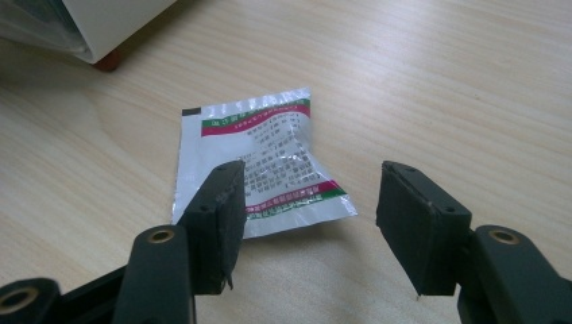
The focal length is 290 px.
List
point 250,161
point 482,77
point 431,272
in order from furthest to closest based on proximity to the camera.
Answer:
point 482,77
point 250,161
point 431,272

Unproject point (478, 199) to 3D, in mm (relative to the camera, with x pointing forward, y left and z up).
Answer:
(139, -92, -18)

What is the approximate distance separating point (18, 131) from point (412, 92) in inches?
8.43

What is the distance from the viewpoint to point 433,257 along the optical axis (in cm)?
7.0

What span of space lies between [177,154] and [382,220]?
0.100 meters

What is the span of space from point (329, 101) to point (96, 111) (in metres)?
0.127

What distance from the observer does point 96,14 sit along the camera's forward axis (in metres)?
0.139

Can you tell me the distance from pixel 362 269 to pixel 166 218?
3.33 inches

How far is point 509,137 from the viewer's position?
16.1 centimetres

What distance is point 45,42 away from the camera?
0.476ft

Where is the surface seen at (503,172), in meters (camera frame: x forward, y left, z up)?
(0.148, -0.111, -0.005)

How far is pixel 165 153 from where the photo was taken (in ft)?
0.471

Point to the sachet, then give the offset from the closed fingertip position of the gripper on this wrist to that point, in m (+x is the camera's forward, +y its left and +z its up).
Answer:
(270, 158), offset (0.017, 0.015, 0.008)

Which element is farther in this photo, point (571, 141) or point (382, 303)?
point (571, 141)

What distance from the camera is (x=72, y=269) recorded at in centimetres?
11.3

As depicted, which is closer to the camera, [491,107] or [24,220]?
[24,220]

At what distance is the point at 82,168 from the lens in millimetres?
137

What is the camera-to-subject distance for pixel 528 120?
16.8 centimetres
